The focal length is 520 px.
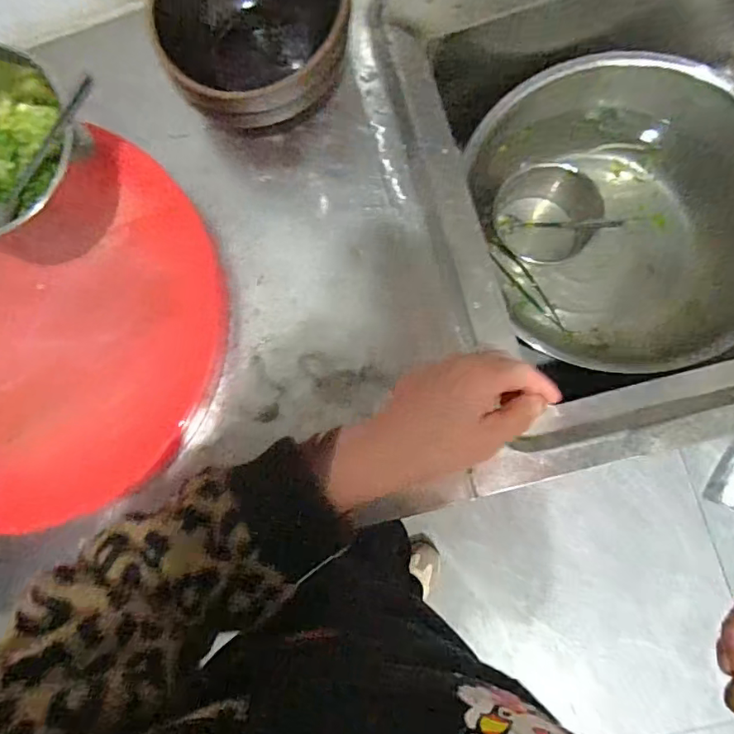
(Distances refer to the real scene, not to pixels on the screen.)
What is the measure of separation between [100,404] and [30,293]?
12.6 centimetres

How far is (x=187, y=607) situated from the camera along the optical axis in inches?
11.55

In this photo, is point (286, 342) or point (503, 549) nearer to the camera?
point (286, 342)

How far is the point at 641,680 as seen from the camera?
1.08 m

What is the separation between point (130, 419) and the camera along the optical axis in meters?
0.48

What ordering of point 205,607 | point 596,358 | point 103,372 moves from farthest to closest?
point 596,358 → point 103,372 → point 205,607

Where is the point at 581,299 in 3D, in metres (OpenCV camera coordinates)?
(0.284, -0.089, 0.733)

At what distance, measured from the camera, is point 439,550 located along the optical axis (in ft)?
4.05

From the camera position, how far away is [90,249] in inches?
19.18

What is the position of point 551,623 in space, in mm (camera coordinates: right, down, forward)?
(403, 568, 1173)

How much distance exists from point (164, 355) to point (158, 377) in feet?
0.07

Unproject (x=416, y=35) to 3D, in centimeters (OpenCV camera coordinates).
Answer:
(5.0, -35.3, 58.1)

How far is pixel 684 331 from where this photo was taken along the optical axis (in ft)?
2.16

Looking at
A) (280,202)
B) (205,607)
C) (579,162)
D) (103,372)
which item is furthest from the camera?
(579,162)

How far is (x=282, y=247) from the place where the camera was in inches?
20.87

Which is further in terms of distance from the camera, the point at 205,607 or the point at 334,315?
the point at 334,315

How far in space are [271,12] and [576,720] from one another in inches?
53.17

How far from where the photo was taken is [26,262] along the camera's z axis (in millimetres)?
474

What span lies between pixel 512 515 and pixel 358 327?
2.878 feet

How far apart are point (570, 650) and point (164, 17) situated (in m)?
1.31

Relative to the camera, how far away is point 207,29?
49.0cm

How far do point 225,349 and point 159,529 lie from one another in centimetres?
24.0

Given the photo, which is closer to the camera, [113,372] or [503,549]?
[113,372]
